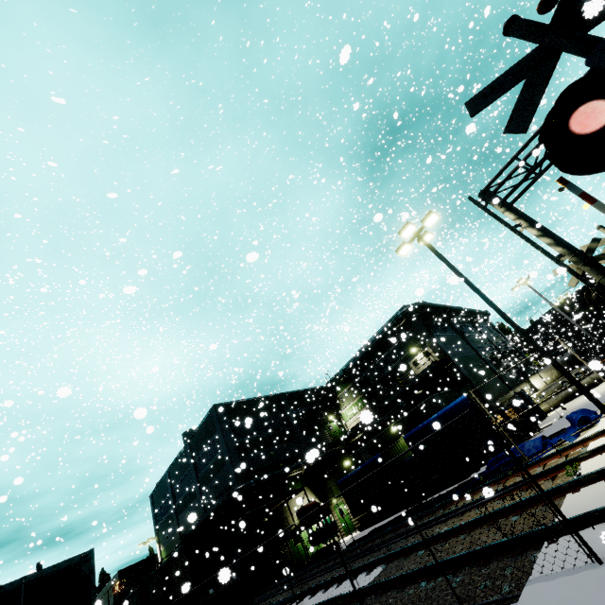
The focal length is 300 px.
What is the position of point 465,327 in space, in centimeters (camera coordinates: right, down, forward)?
(2170, 333, 4025)

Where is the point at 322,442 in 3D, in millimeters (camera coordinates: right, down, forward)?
(2320, 16025, 34531)

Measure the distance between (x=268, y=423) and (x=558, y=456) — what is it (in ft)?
89.5

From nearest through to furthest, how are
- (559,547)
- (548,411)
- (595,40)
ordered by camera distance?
(595,40), (559,547), (548,411)

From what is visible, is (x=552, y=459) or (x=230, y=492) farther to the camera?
(x=230, y=492)

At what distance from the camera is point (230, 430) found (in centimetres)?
2945

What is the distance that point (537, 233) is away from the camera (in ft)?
37.0

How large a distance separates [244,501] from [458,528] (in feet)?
75.4

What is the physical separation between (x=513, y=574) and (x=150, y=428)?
7.18 metres

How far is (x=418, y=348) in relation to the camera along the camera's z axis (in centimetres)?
2884

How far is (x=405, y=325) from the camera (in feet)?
109

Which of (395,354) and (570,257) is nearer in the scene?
(570,257)

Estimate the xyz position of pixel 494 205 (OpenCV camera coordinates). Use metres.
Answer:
(7.89, -3.98, 12.41)

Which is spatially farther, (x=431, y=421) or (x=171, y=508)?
(x=171, y=508)

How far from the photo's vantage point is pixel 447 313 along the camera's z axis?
36469 millimetres

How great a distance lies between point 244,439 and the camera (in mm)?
29812

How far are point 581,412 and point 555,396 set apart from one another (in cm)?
1998

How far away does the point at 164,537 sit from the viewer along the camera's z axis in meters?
38.5

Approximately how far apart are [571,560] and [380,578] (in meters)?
5.90

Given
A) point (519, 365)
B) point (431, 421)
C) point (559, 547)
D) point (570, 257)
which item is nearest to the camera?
point (559, 547)

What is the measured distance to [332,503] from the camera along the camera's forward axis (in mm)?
28859

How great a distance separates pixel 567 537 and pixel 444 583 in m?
2.27

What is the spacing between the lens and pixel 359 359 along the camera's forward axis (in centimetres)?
3544
